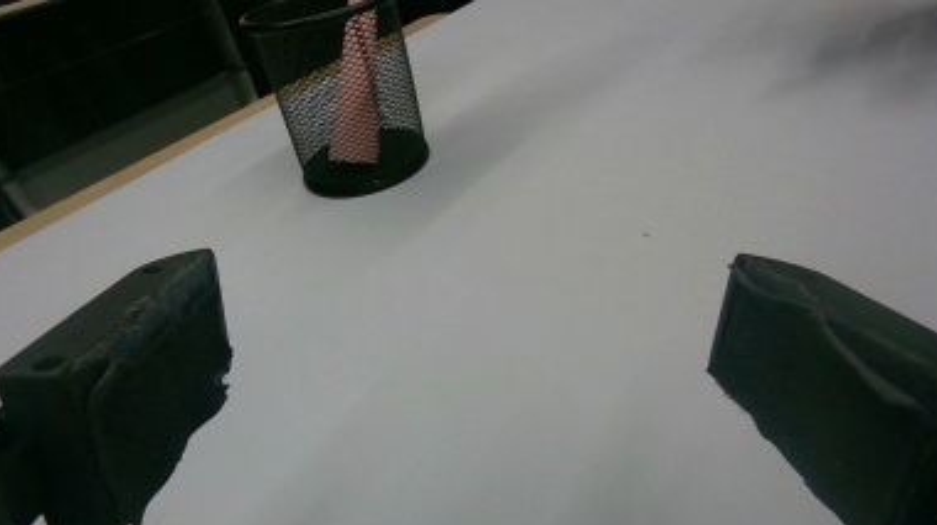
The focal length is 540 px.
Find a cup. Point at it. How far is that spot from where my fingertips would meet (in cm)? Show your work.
Where the fingertips would meet: at (479, 305), depth ~ 11.2 cm
Cup: at (331, 43), depth ~ 26.8 cm
Ahead = object depth - fingertip depth = 26.8 - 11.2 = 15.6 cm
Right of the fingertips ~ -6.0 cm
Down from the fingertips ~ -12.9 cm
Straight-line distance = sqrt(ahead**2 + right**2 + down**2) = sqrt(15.6**2 + (-6.0)**2 + (-12.9)**2) = 21.1 cm
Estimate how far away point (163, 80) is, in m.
1.687
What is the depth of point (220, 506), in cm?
17.2
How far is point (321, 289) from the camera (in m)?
0.255
